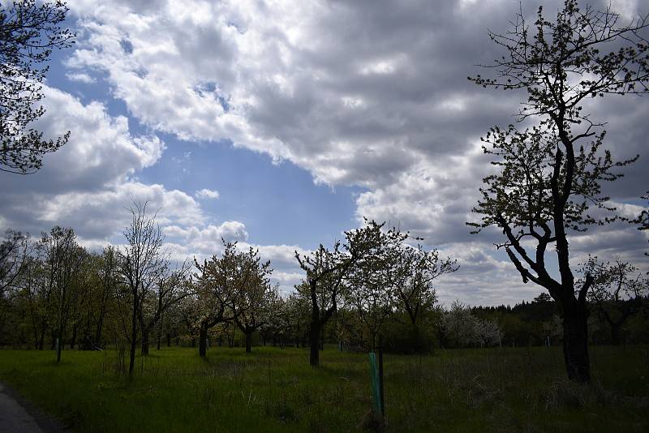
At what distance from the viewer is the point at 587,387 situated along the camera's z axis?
12.1 metres

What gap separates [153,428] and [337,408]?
4.72 m

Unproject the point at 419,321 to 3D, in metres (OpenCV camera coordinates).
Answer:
(10.72, 11.81, 47.88)

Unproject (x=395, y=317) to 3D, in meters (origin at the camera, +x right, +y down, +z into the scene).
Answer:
(7.65, 10.89, 45.91)

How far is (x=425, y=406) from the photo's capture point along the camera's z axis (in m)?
11.6

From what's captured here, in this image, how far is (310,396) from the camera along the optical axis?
13586mm

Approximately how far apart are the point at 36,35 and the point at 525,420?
1521 cm

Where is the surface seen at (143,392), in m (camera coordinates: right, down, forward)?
(-5.94, 5.78, 13.96)

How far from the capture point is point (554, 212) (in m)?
16.5

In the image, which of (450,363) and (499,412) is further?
(450,363)

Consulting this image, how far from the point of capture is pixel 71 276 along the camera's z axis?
111ft

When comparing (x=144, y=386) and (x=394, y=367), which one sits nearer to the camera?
(x=144, y=386)

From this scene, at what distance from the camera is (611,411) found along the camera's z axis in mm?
10281

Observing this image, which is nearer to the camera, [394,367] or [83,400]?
[83,400]

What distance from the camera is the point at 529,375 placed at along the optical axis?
1705 cm

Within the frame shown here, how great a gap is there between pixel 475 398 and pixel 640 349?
76.3ft

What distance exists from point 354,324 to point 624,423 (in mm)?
34955

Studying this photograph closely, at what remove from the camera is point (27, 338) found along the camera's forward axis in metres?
57.1

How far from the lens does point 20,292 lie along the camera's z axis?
167 feet

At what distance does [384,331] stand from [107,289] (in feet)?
90.6

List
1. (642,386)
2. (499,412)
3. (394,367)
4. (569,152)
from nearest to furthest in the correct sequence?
1. (499,412)
2. (642,386)
3. (569,152)
4. (394,367)

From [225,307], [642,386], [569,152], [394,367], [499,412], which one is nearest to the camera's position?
[499,412]

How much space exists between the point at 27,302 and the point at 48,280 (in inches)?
210
